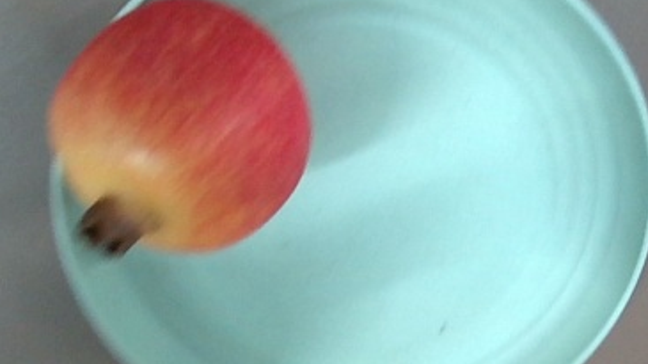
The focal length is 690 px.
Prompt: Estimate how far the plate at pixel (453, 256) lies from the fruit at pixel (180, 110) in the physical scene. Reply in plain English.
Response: Going straight from the fruit at pixel (180, 110) to the plate at pixel (453, 256) covers 142 mm.

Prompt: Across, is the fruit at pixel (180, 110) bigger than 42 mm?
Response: yes

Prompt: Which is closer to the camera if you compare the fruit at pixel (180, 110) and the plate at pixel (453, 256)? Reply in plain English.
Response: Of the fruit at pixel (180, 110) and the plate at pixel (453, 256), the camera is closer to the fruit.

